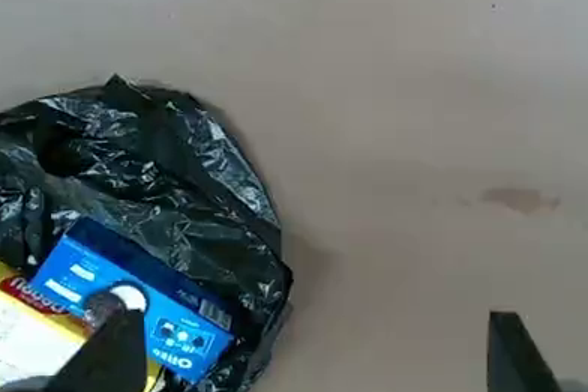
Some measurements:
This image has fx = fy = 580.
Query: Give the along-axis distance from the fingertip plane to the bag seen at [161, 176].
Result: It's 30.6 centimeters.
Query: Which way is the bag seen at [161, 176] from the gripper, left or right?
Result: Left.
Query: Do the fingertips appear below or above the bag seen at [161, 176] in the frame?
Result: The fingertips appear below the bag seen at [161, 176] in the frame.
